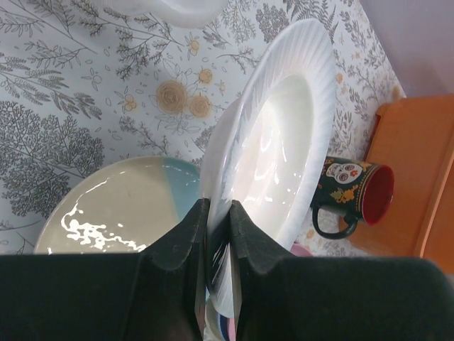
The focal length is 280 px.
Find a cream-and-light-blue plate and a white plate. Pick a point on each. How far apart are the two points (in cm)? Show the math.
Cream-and-light-blue plate: pixel (128, 204), depth ≈ 26.7 cm
White plate: pixel (268, 142), depth ≈ 21.9 cm
Difference across the image ≈ 13.7 cm
Depth difference = 26.7 - 21.9 = 4.8 cm
Straight-line distance = √(difference across the image² + depth difference²) = √(13.7² + 4.8²) = 14.5 cm
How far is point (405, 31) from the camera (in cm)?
54.1
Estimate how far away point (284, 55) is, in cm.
13.8
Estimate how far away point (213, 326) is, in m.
0.421
